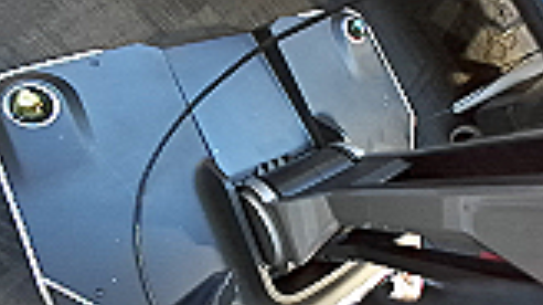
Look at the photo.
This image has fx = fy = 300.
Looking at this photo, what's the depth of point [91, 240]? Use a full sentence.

The distance between the lens and point [91, 240] is 0.349 metres.

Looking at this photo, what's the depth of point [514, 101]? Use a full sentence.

The distance between the lens and point [514, 101] is 0.917 metres.

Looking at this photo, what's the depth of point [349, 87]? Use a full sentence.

The distance between the lens and point [349, 87] is 0.590 metres.

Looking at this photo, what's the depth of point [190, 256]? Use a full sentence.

The distance between the lens and point [190, 256] is 0.382 metres.

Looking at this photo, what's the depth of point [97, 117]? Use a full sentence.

The distance between the lens and point [97, 117] is 0.395 metres.

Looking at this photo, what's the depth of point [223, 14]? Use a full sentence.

The distance between the lens and point [223, 14] is 0.811 metres.

